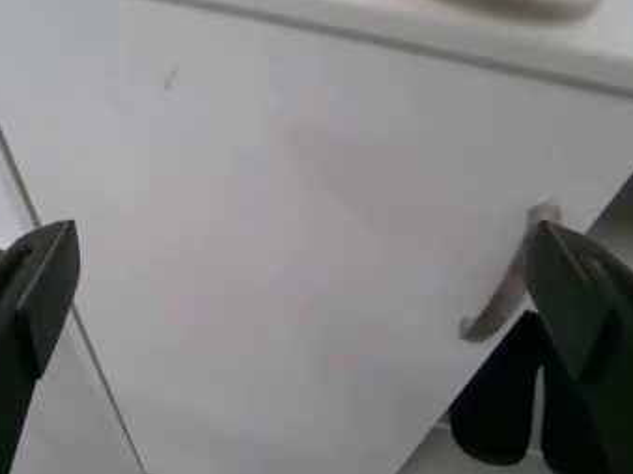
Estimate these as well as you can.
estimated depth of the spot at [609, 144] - 24.9 cm
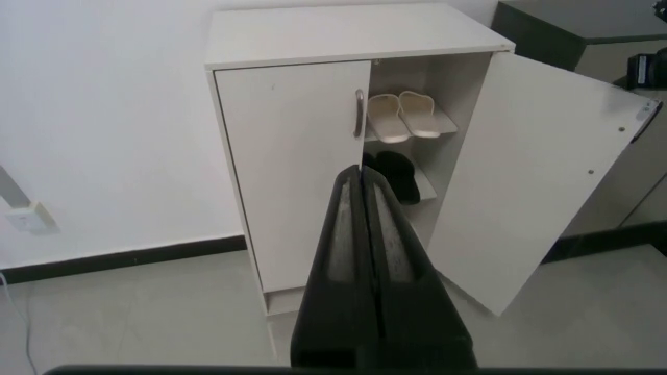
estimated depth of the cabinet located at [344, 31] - 68.7 cm
